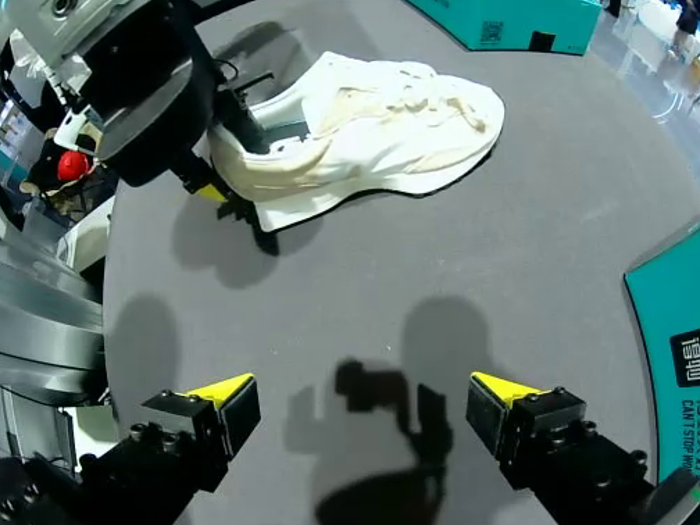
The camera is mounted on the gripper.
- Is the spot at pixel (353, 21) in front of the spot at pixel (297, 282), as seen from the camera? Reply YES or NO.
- NO.
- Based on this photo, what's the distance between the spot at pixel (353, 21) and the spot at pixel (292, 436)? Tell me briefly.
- They're about 25.9 inches apart.
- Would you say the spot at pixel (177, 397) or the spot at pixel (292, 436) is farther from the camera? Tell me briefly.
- The spot at pixel (292, 436), I'd say.
